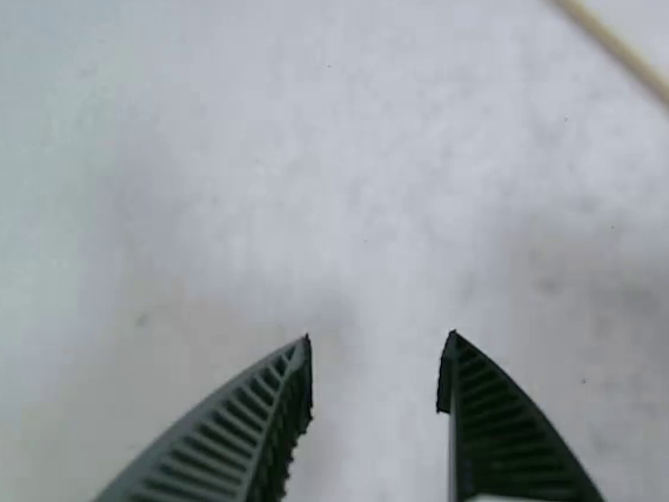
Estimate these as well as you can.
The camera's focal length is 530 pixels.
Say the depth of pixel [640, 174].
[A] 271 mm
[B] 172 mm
[B] 172 mm
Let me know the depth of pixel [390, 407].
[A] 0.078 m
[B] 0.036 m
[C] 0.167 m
[C] 0.167 m
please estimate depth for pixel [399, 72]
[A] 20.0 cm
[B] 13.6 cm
[A] 20.0 cm
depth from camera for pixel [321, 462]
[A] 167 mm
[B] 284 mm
[A] 167 mm
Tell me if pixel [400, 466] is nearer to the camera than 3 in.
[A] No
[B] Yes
[A] No
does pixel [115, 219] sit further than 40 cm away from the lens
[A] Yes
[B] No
[B] No
